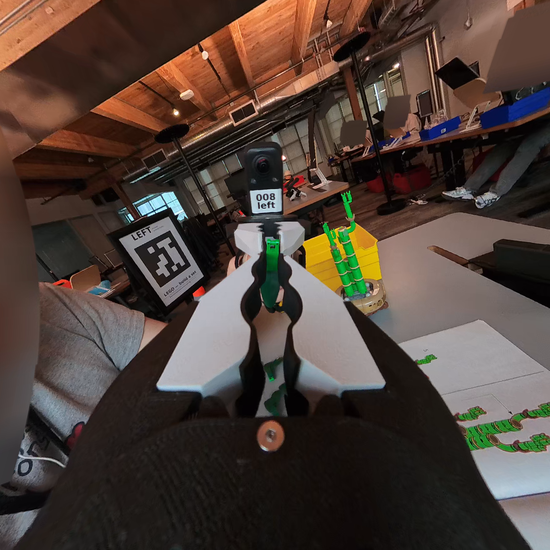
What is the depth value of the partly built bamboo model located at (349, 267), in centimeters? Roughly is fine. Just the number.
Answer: 43
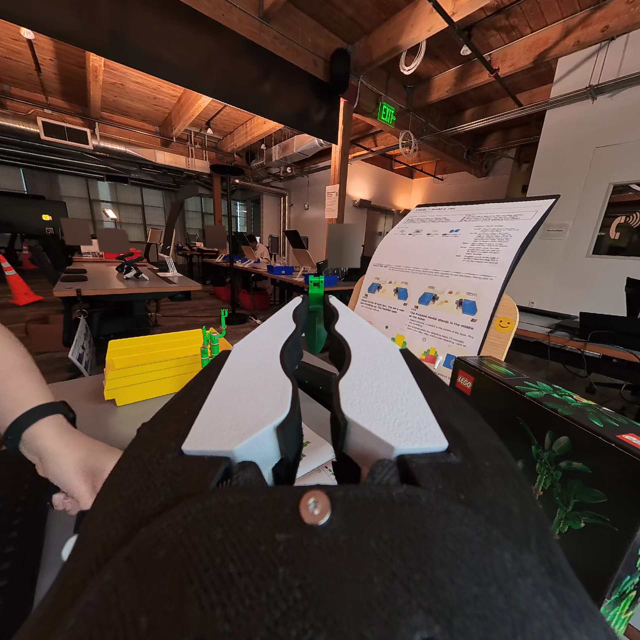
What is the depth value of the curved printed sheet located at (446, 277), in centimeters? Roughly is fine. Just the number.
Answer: 49
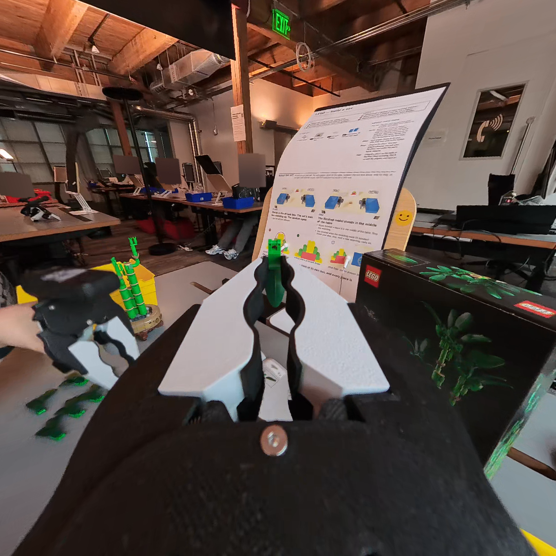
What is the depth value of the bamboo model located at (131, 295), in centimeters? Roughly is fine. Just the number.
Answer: 55
